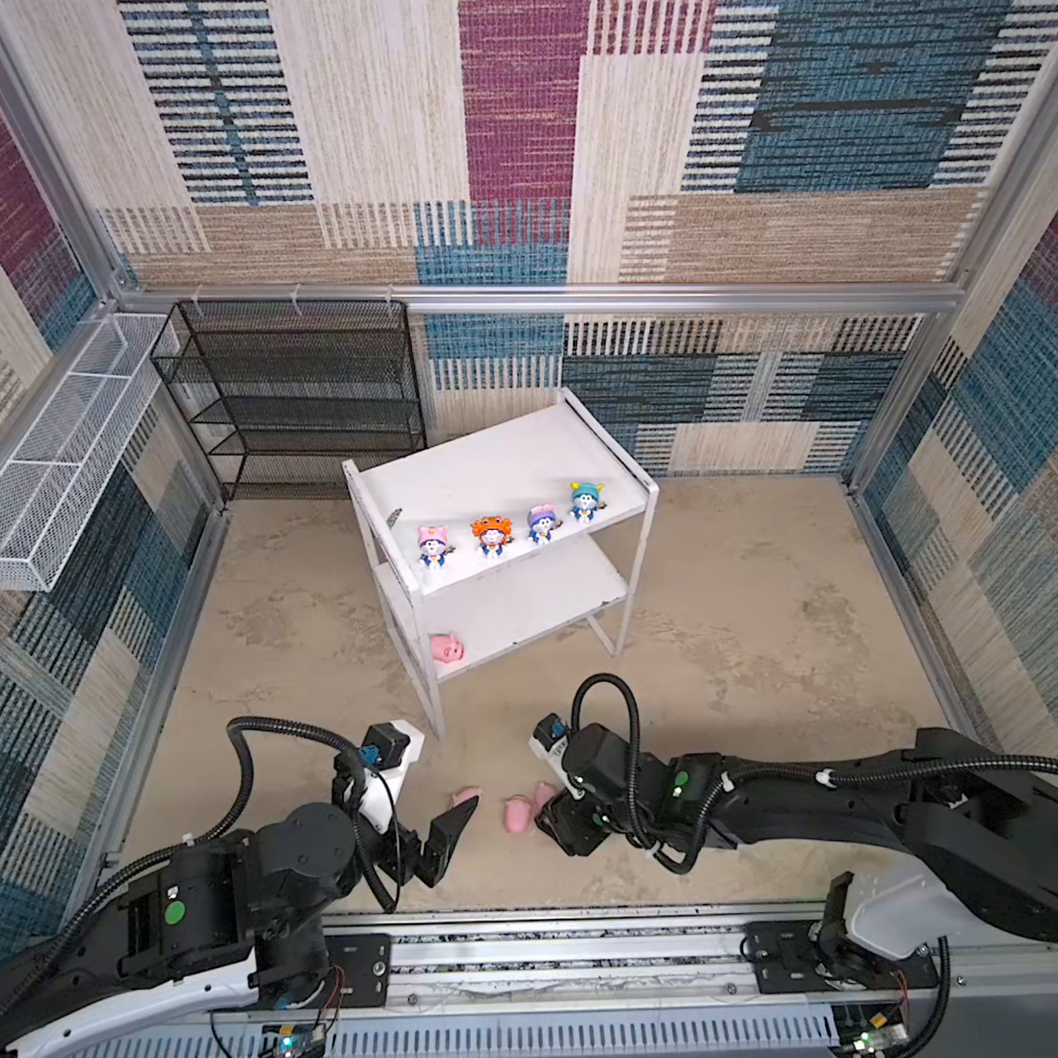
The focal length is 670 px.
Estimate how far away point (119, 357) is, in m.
0.935
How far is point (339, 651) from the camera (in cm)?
101.6
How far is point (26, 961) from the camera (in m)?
0.500
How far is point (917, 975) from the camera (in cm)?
74.0
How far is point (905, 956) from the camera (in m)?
0.618
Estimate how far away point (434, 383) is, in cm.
111.6
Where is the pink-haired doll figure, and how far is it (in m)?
(432, 547), 0.666 m
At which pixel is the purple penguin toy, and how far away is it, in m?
(541, 519), 0.683 m
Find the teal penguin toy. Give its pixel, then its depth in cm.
(585, 497), 70.1 cm
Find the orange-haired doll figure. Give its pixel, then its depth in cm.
(492, 532), 67.1 cm
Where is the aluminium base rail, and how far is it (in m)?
(688, 979), 0.745 m
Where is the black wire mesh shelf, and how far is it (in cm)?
(278, 396), 111.9 cm
